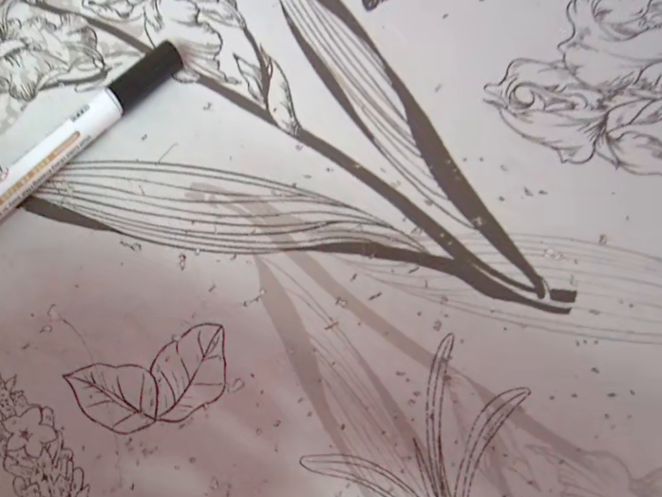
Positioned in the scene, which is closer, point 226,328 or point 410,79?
point 226,328

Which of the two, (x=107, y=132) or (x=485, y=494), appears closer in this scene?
(x=485, y=494)

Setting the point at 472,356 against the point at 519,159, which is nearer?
the point at 472,356

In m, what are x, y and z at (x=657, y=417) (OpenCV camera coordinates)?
(0.108, 0.056, 0.257)

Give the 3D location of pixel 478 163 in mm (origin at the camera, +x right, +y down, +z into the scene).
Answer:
(54, -31, 285)

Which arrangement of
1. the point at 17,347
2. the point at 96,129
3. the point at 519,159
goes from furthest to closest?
the point at 519,159
the point at 96,129
the point at 17,347

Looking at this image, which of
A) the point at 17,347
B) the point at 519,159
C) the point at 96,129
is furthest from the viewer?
the point at 519,159

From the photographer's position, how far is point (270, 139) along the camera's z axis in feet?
0.919

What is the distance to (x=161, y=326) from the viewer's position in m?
0.248

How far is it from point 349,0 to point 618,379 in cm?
18.1

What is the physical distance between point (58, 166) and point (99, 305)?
2.40 inches

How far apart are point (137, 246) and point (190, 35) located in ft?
0.323

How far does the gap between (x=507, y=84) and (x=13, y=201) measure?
211mm

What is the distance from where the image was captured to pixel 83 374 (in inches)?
9.33

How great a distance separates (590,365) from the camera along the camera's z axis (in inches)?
10.29

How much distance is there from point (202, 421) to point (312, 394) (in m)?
0.043

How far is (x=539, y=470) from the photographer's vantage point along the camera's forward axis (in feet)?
0.808

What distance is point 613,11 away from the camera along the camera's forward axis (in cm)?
31.4

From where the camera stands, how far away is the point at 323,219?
0.270 metres

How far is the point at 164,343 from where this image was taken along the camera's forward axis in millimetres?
245

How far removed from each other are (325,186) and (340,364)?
0.228 feet

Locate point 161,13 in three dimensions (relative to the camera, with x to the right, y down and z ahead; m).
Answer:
(-0.080, -0.103, 0.297)

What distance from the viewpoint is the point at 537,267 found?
272 millimetres
